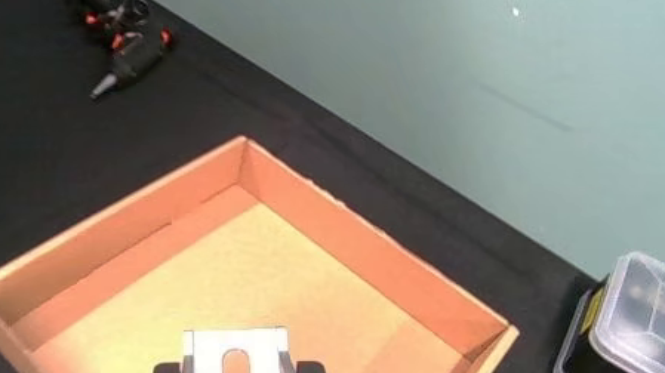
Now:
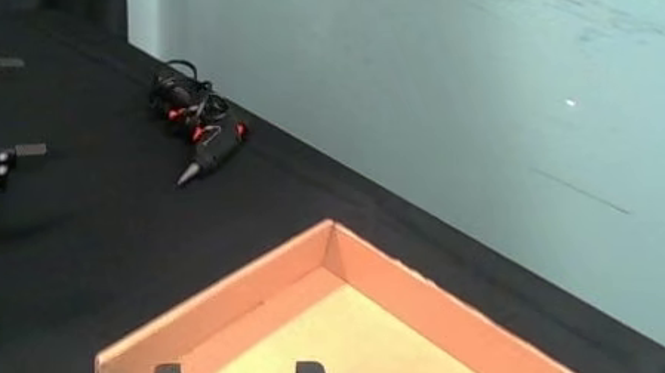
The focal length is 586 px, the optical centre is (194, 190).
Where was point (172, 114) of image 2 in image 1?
[90, 20]
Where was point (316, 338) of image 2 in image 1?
[223, 259]
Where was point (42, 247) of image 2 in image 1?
out of view
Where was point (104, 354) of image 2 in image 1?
out of view
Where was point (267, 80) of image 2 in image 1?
out of view
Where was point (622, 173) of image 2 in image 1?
[560, 87]
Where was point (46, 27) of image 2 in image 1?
out of view
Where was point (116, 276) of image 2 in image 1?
[17, 196]
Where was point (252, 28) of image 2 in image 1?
out of view
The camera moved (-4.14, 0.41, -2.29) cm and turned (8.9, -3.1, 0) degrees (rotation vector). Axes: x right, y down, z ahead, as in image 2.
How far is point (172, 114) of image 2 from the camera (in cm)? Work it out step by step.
Match in image 1: (90, 20)
Lens distortion: small
Corrected for the turn = (90, 20) rotated by (-8.9, 3.1, 0) degrees = (125, 116)
Shift in x = 125 - 172 = -47 px
Pixels from centre = 125 - 194 = -69 px
Depth = (focal length * move right - pixels from centre * move ahead) / shift = (586 * (-4.14) - (-69) * (-2.29)) / (-47) = (-2426.04 - 158.01) / (-47) = -2584.05 / (-47) = 55.0 cm
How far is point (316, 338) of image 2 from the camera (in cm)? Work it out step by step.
Match in image 1: (223, 259)
Lens distortion: small
Corrected for the turn = (223, 259) rotated by (-8.9, 3.1, 0) degrees = (256, 354)
Shift in x = 256 - 316 = -60 px
Pixels from centre = 256 - 194 = 62 px
Depth = (focal length * move right - pixels from centre * move ahead) / shift = (586 * (-4.14) - 62 * (-2.29)) / (-60) = (-2426.04 - (-141.98)) / (-60) = -2284.06 / (-60) = 38.1 cm
